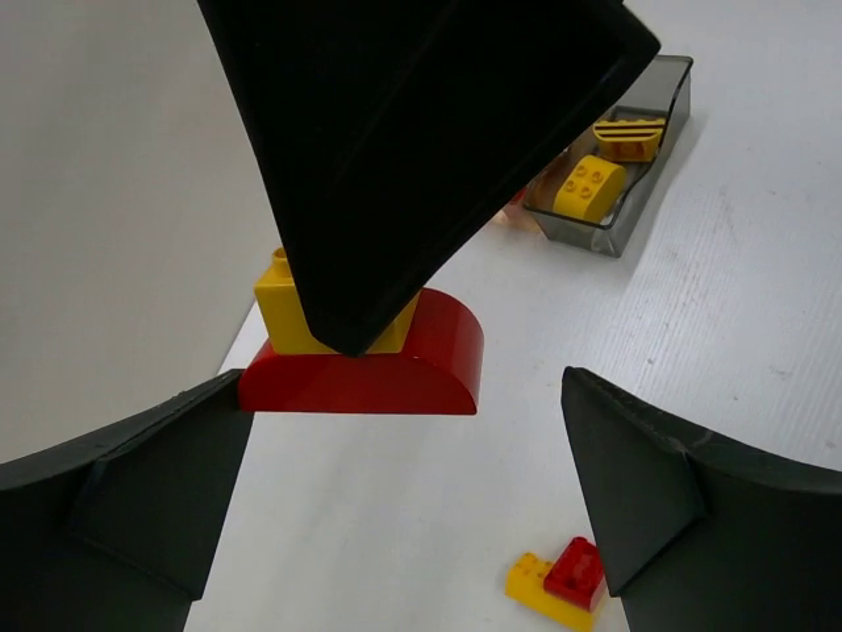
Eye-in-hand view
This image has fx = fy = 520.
<question>If a person has spotted the studded yellow block near (276, 292), is looking rightward in the picture the right advice for finding the red lego near (574, 579)?</question>
<answer>yes</answer>
<question>After turning this image a quarter turn counterclockwise, is the studded yellow block near (276, 292) above or below the red lego near (574, 579)?</question>
<answer>below</answer>
<question>To touch the red lego near (574, 579), would the camera have to travel farther than the studded yellow block near (276, 292) is from it?</question>
<answer>yes</answer>
<question>Turn this photo upside down. Is the yellow brick near (592, 190) then to the left or right of the gripper?</question>
<answer>left</answer>
<question>In the camera's view, which direction should the gripper travel to get farther from the yellow brick near (592, 190), left or right?</question>
<answer>left</answer>
<question>If this scene were split into depth-ordered layers for compositing, would the layer for the red lego near (574, 579) sit below the layer for the studded yellow block near (276, 292)?</question>
<answer>yes</answer>
